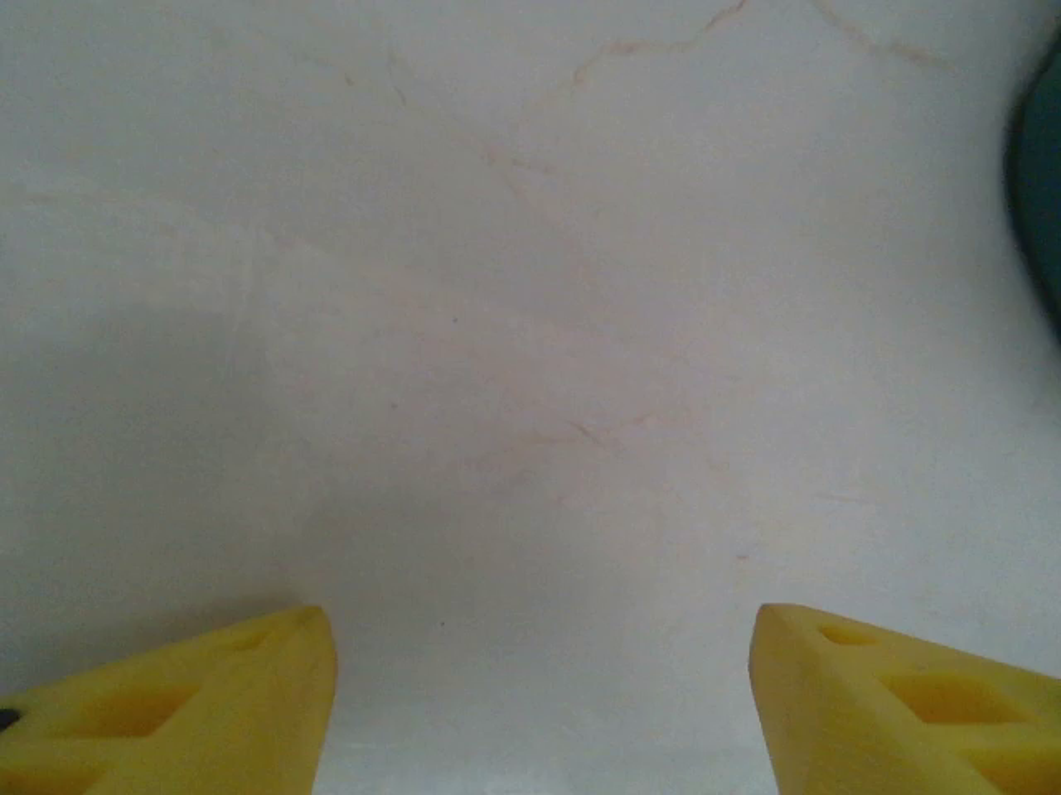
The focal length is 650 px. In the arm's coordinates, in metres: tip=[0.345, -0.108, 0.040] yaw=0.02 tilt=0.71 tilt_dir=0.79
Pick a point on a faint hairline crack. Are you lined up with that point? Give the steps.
Faint hairline crack: pixel (892, 48)
Where the gripper would land, going straight down: (479, 604)
Offset right in the image: about 0.116 m
Offset up in the image: about 0.125 m
Image right, in the arm's axes = (cos(yaw), sin(yaw)) = (cos(0.02), sin(0.02)) = (1.000, 0.020)
Image up, in the arm's axes = (-sin(yaw), cos(yaw)) = (-0.020, 1.000)
Move = offset right * image right + offset up * image up = 0.116 * (1.000, 0.020) + 0.125 * (-0.020, 1.000) = (0.114, 0.127) m
New position = tip + move = (0.345, -0.108) + (0.114, 0.127) = (0.459, 0.019) m
Length of the move = sqrt(0.114^2 + 0.127^2) = 0.171 m
Lined up (within 0.02 m)? 0.171 >= 0.02, so no
